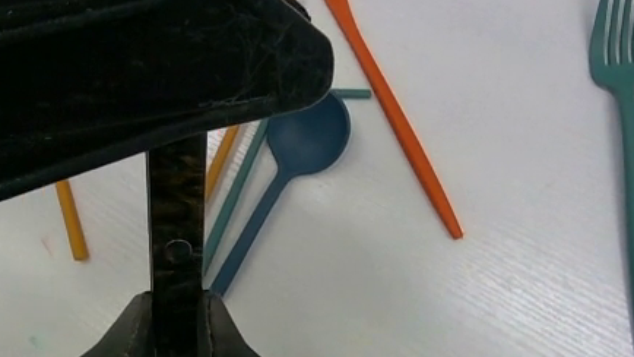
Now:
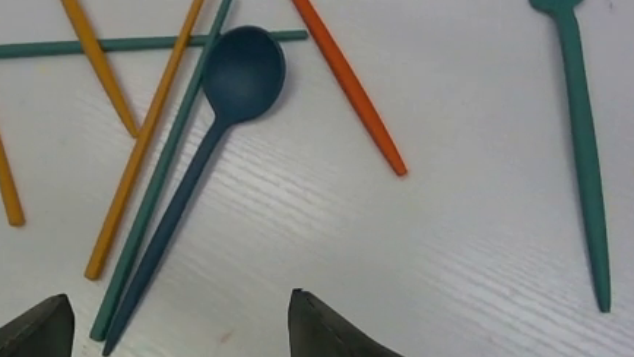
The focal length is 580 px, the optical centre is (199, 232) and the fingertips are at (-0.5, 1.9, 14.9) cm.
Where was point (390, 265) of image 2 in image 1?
[441, 322]
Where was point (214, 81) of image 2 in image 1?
[278, 135]
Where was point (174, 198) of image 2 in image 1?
[240, 238]
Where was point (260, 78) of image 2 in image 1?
[324, 136]
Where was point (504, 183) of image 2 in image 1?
[556, 252]
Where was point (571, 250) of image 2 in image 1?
[618, 322]
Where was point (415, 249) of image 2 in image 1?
[466, 309]
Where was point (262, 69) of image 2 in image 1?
[326, 128]
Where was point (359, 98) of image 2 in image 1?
[419, 161]
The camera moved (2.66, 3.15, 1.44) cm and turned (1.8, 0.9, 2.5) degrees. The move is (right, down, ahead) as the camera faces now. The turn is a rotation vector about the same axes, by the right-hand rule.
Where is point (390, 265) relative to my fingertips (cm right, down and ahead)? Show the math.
In image 1: (441, 322)
Lens distortion: small
With the camera's turn undone = (441, 322) rotated by (-1.8, -0.9, -2.5) degrees = (436, 330)
Disparity in y = 330 - 265 = 65 px
Pixels from centre = 330 - 232 = 98 px
Depth = (focal length * move down - pixels from centre * move ahead) / disparity = (580 * 3.15 - 98 * 1.44) / 65 = (1827 - 141.12) / 65 = 1685.88 / 65 = 25.9 cm
Right of the camera = (x - centre x) * depth / focal length = (390 - 199) * 25.9 / 580 = 8.5 cm
Down from the camera = (y - centre y) * depth / focal length = (265 - 232) * 25.9 / 580 = 1.5 cm
Offset = (right, down, depth) - fingertips = (8.5, 1.5, 25.9) - (-0.5, 1.9, 14.9) = (9.0, -0.4, 11.0) cm
If I closed now, would that point be between the fingertips? no
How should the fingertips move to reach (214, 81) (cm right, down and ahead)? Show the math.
In image 1: (278, 135)
Lens distortion: small
With the camera's turn undone = (278, 135) rotated by (-1.8, -0.9, -2.5) degrees = (265, 151)
Disparity in y = 151 - 81 = 70 px
Pixels from centre = 151 - 232 = -81 px
Depth = (focal length * move down - pixels from centre * move ahead) / disparity = (580 * 3.15 - (-81) * 1.44) / 70 = (1827 - (-116.64)) / 70 = 1943.64 / 70 = 27.8 cm
Right of the camera = (x - centre x) * depth / focal length = (214 - 199) * 27.8 / 580 = 0.7 cm
Down from the camera = (y - centre y) * depth / focal length = (81 - 232) * 27.8 / 580 = -7.2 cm
Offset = (right, down, depth) - fingertips = (0.7, -7.2, 27.8) - (-0.5, 1.9, 14.9) = (1.2, -9.1, 12.9) cm
If I closed now, would that point be between the fingertips? no
